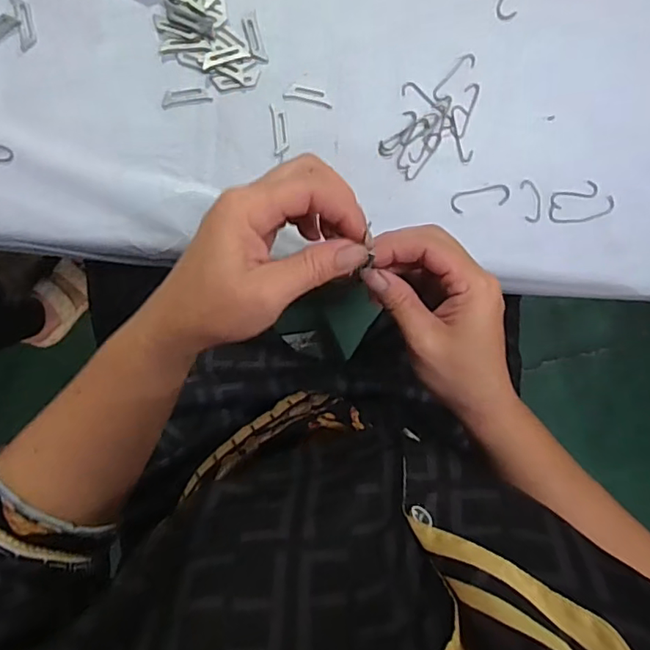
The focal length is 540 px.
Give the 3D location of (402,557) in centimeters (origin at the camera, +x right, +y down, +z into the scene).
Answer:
(3.8, 11.5, 26.7)

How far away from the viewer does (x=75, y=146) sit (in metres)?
0.391

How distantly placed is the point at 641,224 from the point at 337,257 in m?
0.289

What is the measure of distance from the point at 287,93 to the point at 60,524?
0.318 m

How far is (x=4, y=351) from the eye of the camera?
3.493ft

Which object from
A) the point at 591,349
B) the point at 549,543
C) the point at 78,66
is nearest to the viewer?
the point at 549,543

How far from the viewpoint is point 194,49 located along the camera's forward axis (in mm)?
387

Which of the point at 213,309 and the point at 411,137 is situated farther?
the point at 411,137

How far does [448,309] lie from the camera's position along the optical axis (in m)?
0.310

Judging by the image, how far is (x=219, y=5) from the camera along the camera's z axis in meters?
0.384

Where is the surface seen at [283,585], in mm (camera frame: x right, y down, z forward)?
(-20, 125, 261)

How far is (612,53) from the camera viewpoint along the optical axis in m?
0.409

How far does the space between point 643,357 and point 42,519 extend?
4.790 feet

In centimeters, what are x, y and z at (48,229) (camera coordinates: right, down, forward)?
(-20.1, -7.0, 39.5)

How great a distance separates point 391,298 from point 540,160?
19.5cm

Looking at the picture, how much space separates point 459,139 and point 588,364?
3.384ft

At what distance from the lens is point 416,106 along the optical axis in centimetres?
40.4

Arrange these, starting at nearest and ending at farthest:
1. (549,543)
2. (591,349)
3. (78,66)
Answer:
(549,543) < (78,66) < (591,349)

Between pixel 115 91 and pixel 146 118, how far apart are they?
28 mm

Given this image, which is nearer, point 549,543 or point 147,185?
point 549,543

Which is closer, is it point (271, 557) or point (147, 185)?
point (271, 557)

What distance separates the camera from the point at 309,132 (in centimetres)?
40.2

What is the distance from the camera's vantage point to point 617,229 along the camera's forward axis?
0.427m
